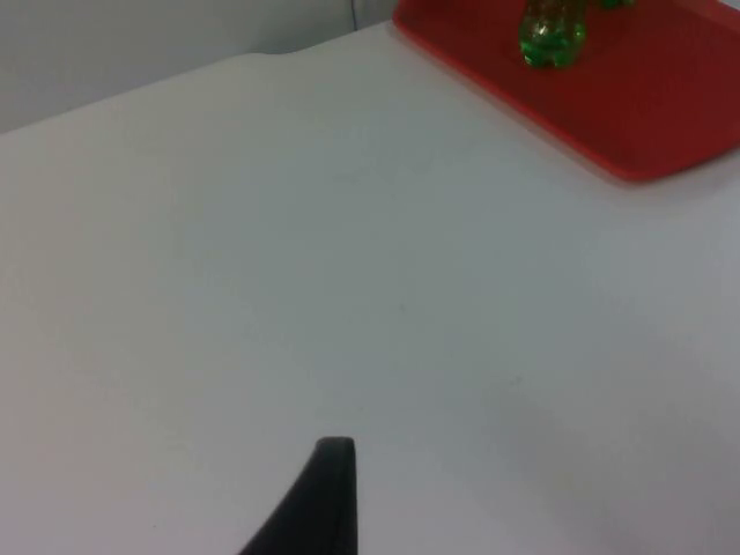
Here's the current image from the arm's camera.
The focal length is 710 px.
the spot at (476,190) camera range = 0.578 metres
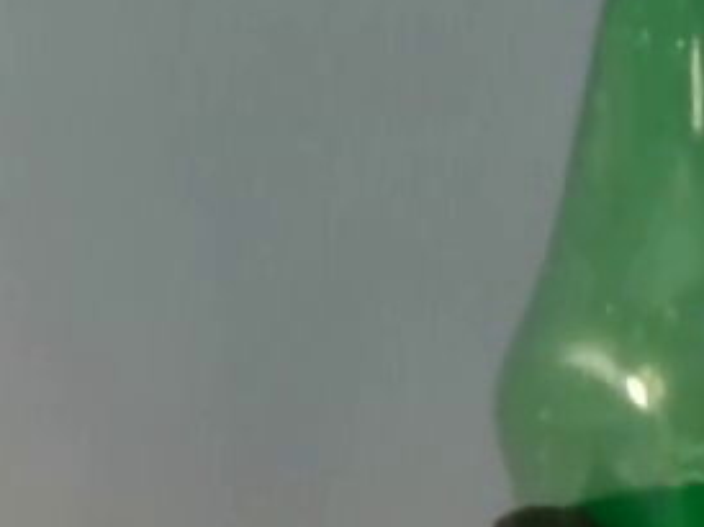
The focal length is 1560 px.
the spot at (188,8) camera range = 0.244 metres
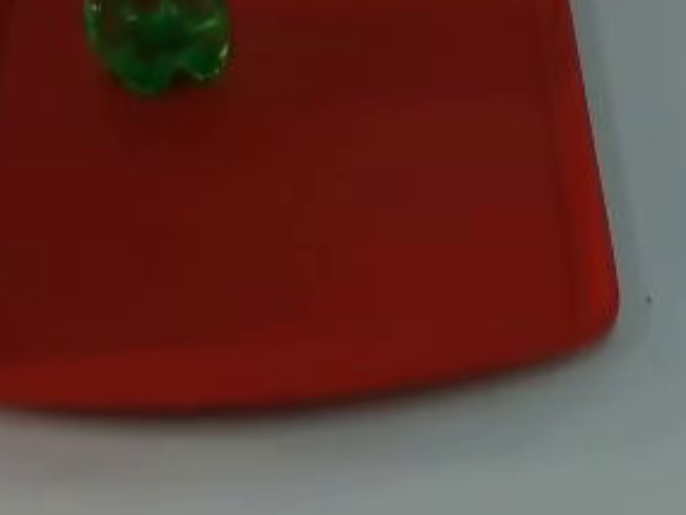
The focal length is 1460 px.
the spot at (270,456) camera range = 0.488 metres
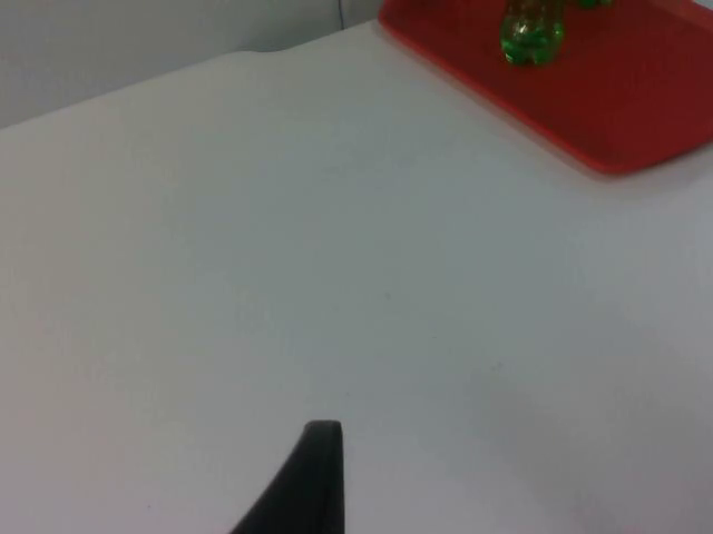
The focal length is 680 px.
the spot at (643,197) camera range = 0.549 metres
